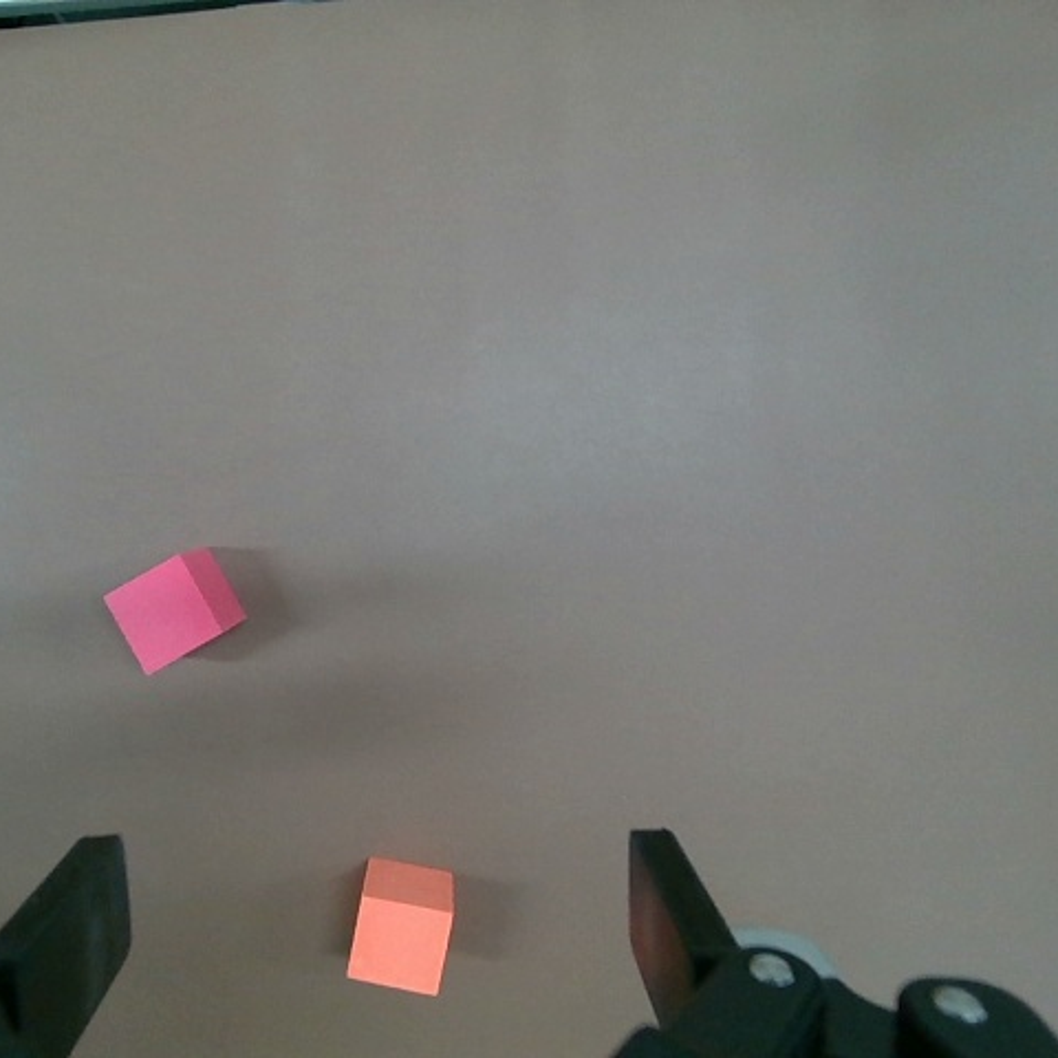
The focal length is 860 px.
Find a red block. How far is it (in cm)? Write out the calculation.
Position in the image: (175, 609)
Endpoints: (124, 637), (225, 580)
Size in pixels = √((225 - 124)² + (637 - 580)²) = 116 px
True size ≈ 7.6 cm
Distance from the camera = focal length · true size / size in pixels = 860 · 7.6 / 116 = 56.3 cm
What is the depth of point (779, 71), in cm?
57.2
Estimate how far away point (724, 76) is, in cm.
57.3
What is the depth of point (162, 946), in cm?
63.0
